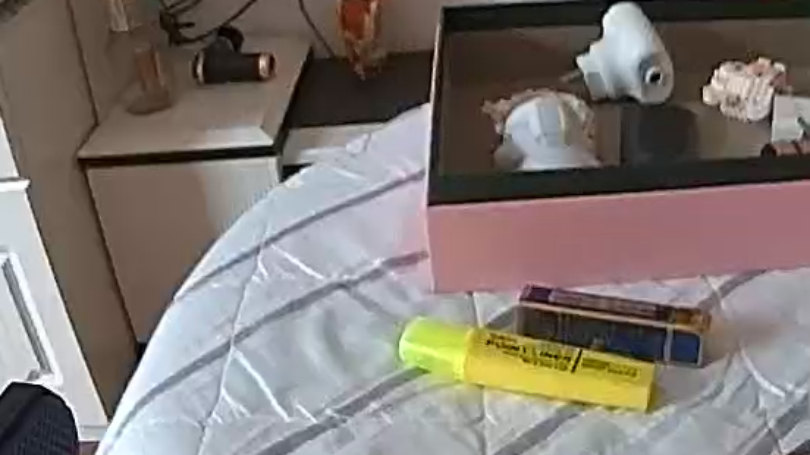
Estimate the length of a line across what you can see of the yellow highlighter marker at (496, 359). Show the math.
True size: about 10.2 cm
Opposite edges: (401, 341), (655, 390)
Apparent size = sqrt((655 - 401)^2 + (390 - 341)^2) = 259 px
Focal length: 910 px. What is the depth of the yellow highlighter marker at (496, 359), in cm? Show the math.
Distance from the camera = focal length * true size / apparent size = 910 * 10.2 / 259 = 35.8 cm
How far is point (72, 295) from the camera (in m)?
1.171
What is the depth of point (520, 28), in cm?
58.9
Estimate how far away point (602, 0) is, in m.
0.585
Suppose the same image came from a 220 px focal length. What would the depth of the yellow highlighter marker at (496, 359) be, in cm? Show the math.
Distance from the camera = focal length * true size / apparent size = 220 * 10.2 / 259 = 8.7 cm
